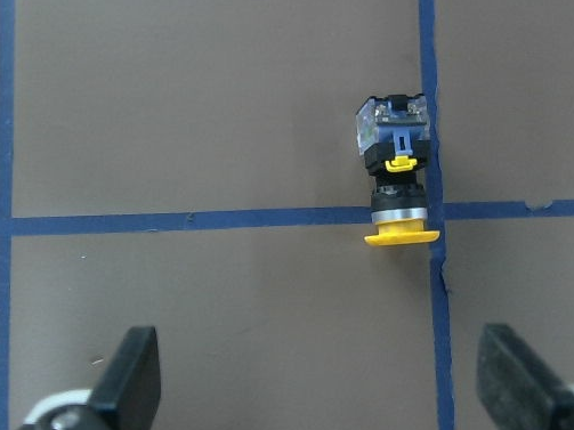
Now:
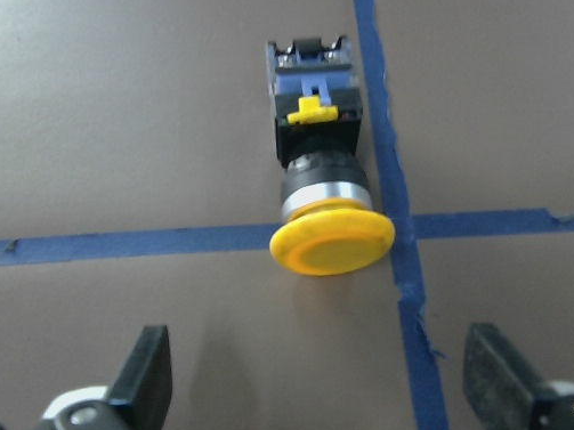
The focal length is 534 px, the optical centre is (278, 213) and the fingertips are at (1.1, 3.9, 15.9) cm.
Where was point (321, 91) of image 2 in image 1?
[405, 141]
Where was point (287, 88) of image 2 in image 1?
[383, 137]
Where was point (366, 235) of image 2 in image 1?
[424, 241]
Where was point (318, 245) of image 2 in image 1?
[396, 245]
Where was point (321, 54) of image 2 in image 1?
[405, 105]
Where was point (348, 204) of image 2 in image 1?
[416, 221]
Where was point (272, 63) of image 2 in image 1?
[371, 109]
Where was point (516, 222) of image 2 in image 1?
[505, 210]
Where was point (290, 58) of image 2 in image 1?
[383, 106]
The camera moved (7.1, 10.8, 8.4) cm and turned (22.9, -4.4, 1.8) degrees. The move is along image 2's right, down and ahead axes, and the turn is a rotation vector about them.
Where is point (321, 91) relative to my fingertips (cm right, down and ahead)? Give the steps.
Same point in image 1: (405, 141)
Lens distortion: small
With the camera's turn undone = (405, 141) rotated by (-22.9, 4.4, -1.8) degrees = (455, 354)
Parallax in y = 354 - 91 = 263 px
Pixels from centre = 354 - 213 = 141 px
Depth = (focal length * move down - pixels from centre * move ahead) / parallax = (534 * 10.8 - 141 * 8.4) / 263 = (5767.2 - 1184.4) / 263 = 4582.8 / 263 = 17.4 cm
Right of the camera = (x - centre x) * depth / focal length = (321 - 278) * 17.4 / 534 = 1.4 cm
Down from the camera = (y - centre y) * depth / focal length = (91 - 213) * 17.4 / 534 = -4.0 cm
From the fingertips = (right, down, depth) - fingertips = (1.4, -4.0, 17.4) - (1.1, 3.9, 15.9) = (0.3, -7.9, 1.5) cm
Would closing now pinch that exact spot? no
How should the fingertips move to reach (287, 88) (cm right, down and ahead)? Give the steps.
Same point in image 1: (383, 137)
Lens distortion: small
With the camera's turn undone = (383, 137) rotated by (-22.9, 4.4, -1.8) degrees = (431, 351)
Parallax in y = 351 - 88 = 263 px
Pixels from centre = 351 - 213 = 138 px
Depth = (focal length * move down - pixels from centre * move ahead) / parallax = (534 * 10.8 - 138 * 8.4) / 263 = (5767.2 - 1159.2) / 263 = 4608 / 263 = 17.5 cm
Right of the camera = (x - centre x) * depth / focal length = (287 - 278) * 17.5 / 534 = 0.3 cm
Down from the camera = (y - centre y) * depth / focal length = (88 - 213) * 17.5 / 534 = -4.1 cm
From the fingertips = (right, down, depth) - fingertips = (0.3, -4.1, 17.5) - (1.1, 3.9, 15.9) = (-0.8, -8.0, 1.6) cm
Would closing now pinch that exact spot? no
